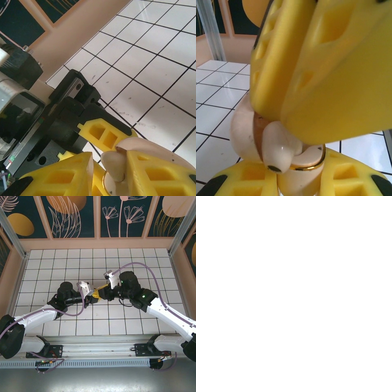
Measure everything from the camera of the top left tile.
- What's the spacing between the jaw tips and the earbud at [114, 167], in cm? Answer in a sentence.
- The distance from the fingertips to the earbud at [114, 167] is 0.7cm.
